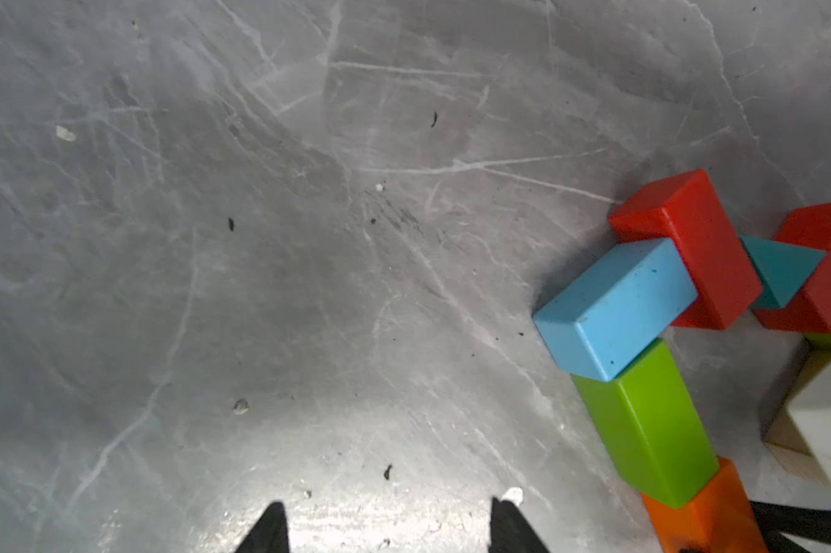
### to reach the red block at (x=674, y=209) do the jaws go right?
Yes

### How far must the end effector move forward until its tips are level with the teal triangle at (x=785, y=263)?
Around 10.8 cm forward.

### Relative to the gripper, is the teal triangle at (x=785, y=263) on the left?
No

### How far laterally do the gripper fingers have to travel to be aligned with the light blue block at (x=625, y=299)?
About 8.7 cm right.

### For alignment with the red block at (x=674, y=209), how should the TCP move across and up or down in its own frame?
Move the gripper 11.1 cm right and 3.8 cm up.

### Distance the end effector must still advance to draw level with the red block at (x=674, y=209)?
10.2 cm from the fingertips.

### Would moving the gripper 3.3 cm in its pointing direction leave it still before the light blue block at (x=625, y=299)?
Yes

